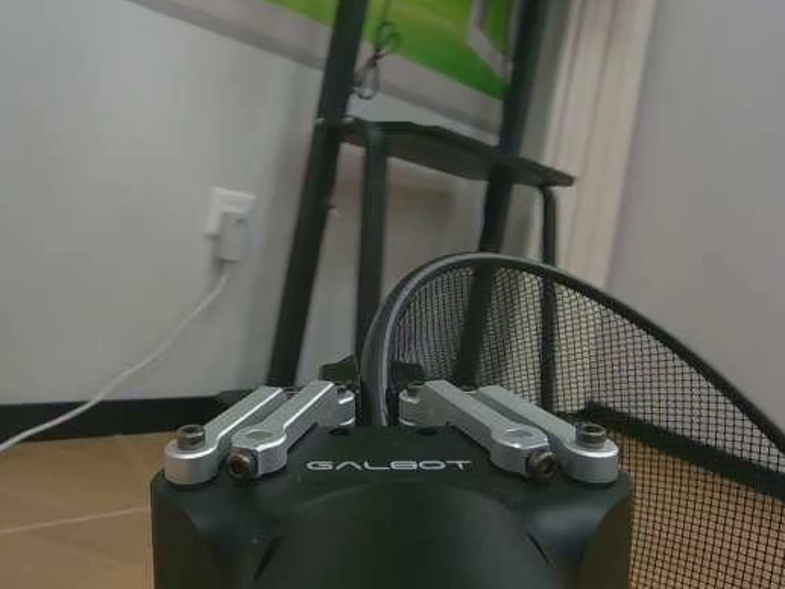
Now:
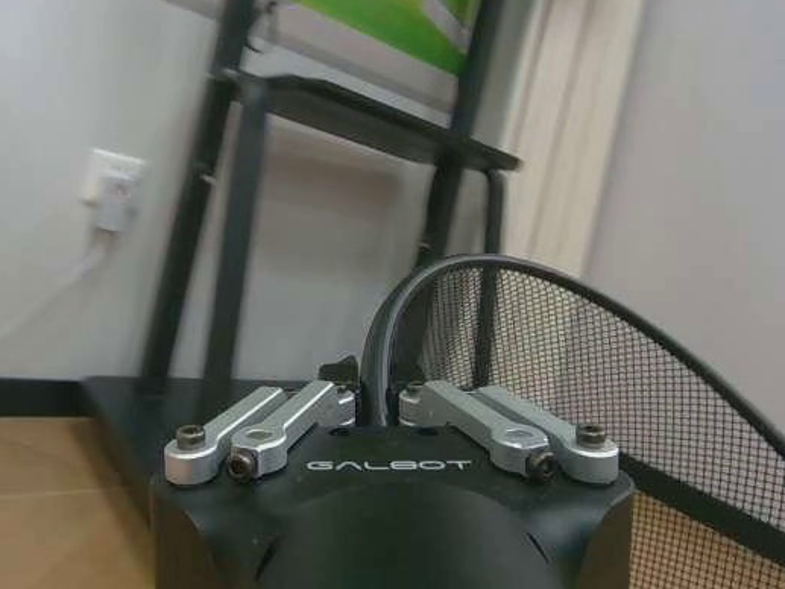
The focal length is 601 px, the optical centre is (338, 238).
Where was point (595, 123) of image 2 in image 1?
[616, 135]
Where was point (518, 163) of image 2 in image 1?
[573, 180]
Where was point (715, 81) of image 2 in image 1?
[721, 94]
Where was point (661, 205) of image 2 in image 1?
[677, 205]
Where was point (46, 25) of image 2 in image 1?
[175, 81]
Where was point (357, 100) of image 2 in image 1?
[458, 140]
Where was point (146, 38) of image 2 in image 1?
[253, 86]
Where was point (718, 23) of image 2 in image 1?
[720, 43]
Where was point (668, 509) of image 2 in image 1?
[701, 470]
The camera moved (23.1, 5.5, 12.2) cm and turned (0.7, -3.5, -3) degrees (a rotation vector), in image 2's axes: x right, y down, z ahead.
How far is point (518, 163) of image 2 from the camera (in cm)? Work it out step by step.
Same point in image 1: (573, 180)
Lens distortion: small
Without the rotation = (573, 180) rotated by (-0.7, 3.5, 3) degrees = (619, 200)
Parallax in x = 619 - 518 = 101 px
Pixels from centre = 619 - 338 = 281 px
Depth = (focal length * move right - pixels from centre * move ahead) / parallax = (601 * 23.1 - 281 * 12.2) / 101 = (13883.1 - 3428.2) / 101 = 10454.9 / 101 = 103.5 cm
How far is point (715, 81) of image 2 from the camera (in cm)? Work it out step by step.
Same point in image 1: (721, 94)
Lens distortion: small
Without the rotation = (721, 94) rotated by (-0.7, 3.5, 3) degrees = (781, 118)
Parallax in x = 781 - 715 = 66 px
Pixels from centre = 781 - 338 = 443 px
Depth = (focal length * move right - pixels from centre * move ahead) / parallax = (601 * 23.1 - 443 * 12.2) / 66 = (13883.1 - 5404.6) / 66 = 8478.5 / 66 = 128.5 cm
